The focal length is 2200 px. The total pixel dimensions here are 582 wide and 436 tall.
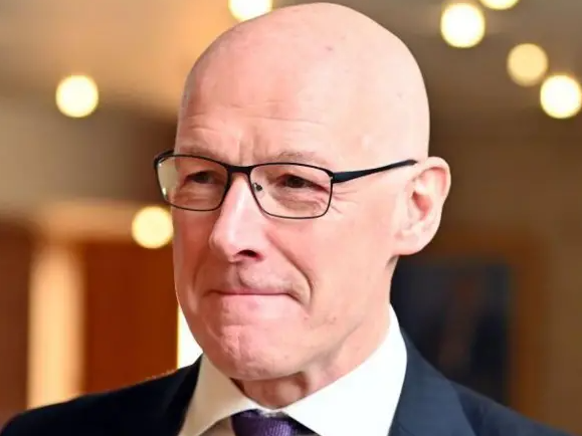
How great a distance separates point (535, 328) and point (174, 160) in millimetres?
2505

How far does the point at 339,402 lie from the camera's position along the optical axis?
1.86m

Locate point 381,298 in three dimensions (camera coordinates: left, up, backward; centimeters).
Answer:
(-8, -7, -191)

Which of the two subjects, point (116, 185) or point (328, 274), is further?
point (116, 185)

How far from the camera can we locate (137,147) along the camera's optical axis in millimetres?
4138

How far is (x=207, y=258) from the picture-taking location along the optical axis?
5.77 ft

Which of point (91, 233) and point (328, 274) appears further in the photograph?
point (91, 233)

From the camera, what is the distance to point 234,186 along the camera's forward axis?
170cm

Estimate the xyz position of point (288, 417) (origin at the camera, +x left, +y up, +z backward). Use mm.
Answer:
(2, -168, -1858)

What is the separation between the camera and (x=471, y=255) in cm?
441

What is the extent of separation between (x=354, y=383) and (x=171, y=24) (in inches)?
79.7

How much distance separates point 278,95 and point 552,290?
8.49ft

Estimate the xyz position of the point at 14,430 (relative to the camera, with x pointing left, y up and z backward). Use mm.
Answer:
(279, -214, -2214)

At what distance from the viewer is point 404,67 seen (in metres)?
1.85

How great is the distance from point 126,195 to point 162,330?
0.89ft

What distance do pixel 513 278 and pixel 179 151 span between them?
258 centimetres

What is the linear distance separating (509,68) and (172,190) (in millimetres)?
2356

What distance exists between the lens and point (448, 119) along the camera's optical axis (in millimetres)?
4242

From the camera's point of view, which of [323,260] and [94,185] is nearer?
[323,260]

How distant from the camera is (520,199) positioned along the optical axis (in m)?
4.32

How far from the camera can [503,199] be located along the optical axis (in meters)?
4.35
